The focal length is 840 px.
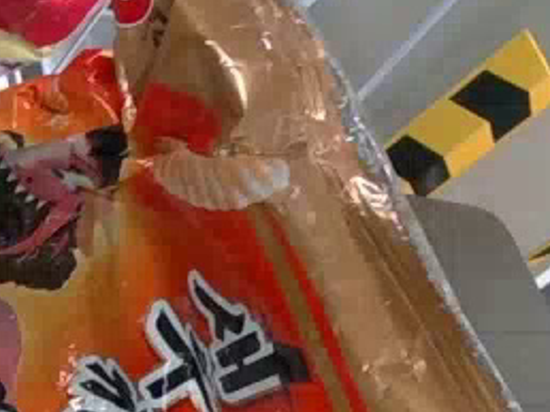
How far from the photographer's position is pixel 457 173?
4.942 feet

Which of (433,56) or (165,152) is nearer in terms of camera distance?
(165,152)

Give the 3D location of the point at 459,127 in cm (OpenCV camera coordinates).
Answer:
(30.8, -13.1, 140.3)

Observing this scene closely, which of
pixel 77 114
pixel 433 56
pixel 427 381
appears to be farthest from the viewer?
pixel 433 56

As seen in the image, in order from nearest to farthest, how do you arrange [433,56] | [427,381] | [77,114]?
[427,381], [77,114], [433,56]

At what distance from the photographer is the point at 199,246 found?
0.566 feet

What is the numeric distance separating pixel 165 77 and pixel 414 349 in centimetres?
7.6

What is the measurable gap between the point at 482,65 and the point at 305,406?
50.93 inches

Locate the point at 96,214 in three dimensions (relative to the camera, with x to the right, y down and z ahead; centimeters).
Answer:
(-4.1, 0.2, 19.4)

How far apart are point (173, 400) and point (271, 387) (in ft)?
0.111

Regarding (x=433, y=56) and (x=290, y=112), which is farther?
(x=433, y=56)

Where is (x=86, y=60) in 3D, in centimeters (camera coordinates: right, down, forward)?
(-4.8, -3.7, 21.6)

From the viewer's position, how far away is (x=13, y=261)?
20.2cm

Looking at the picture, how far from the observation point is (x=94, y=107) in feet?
0.672

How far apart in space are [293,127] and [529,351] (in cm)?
80.6

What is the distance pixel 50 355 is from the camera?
20.4 cm

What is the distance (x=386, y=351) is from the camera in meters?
0.143

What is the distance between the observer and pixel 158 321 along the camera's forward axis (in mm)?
187

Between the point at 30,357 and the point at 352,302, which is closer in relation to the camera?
the point at 352,302

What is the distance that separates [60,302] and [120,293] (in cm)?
1.8

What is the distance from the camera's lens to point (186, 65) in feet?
0.554

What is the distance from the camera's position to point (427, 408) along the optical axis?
0.139 metres

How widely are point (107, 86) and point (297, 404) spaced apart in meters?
0.093
